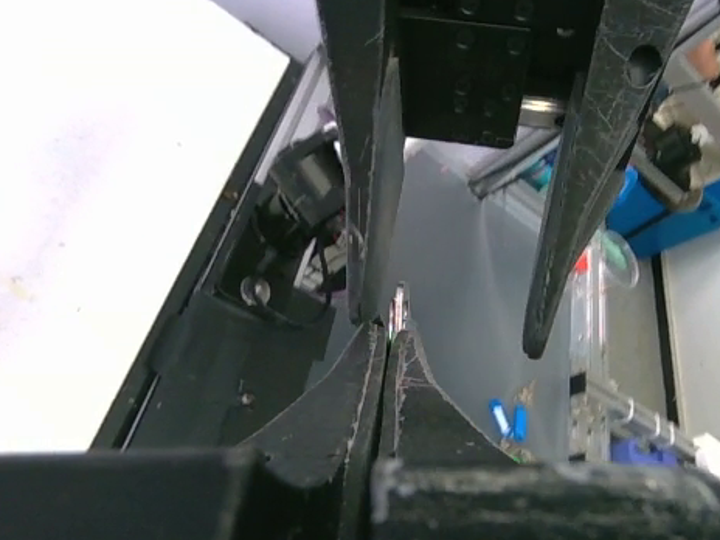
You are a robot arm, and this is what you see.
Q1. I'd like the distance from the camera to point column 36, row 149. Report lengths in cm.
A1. About 54.5 cm from the camera.

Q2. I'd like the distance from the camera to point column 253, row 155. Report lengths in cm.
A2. About 67.9 cm from the camera.

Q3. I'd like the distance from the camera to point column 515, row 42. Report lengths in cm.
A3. About 15.3 cm from the camera.

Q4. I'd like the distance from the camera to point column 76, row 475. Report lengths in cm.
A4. About 3.5 cm from the camera.

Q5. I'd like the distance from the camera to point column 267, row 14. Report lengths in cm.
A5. About 78.4 cm from the camera.

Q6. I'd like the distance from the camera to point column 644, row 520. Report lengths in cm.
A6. About 3.0 cm from the camera.

